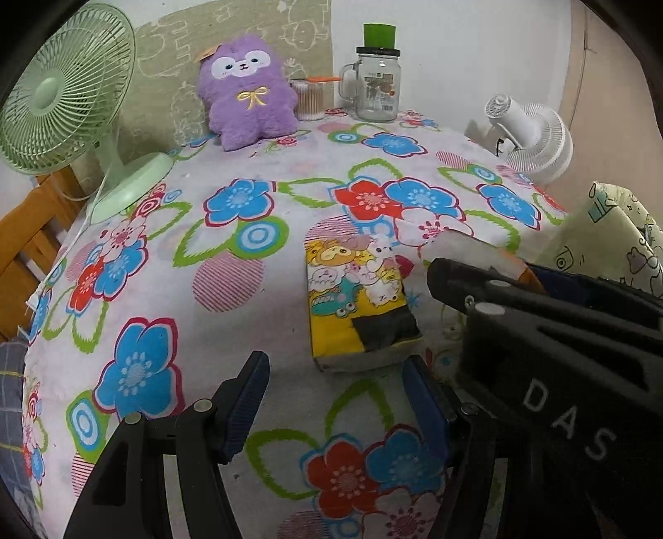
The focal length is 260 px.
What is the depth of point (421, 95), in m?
0.47
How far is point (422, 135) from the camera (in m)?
0.33
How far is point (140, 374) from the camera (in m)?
0.12
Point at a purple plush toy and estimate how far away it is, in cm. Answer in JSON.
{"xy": [249, 98], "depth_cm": 26.3}
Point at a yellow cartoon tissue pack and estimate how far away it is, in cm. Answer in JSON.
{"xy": [362, 321], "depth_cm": 11.7}
